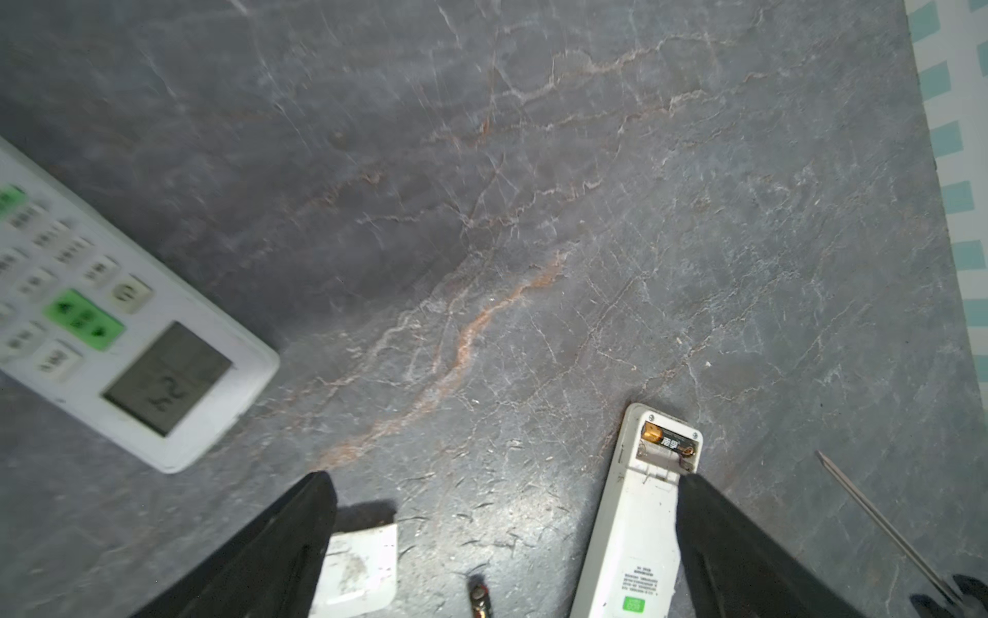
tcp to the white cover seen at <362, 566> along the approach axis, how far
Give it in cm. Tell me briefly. Still 3.1cm.
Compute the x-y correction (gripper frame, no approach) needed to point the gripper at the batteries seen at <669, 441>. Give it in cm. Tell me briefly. The gripper should go 10.8cm right and 8.3cm down.
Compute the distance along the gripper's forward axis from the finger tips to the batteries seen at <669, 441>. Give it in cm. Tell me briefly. Looks like 9.3cm.
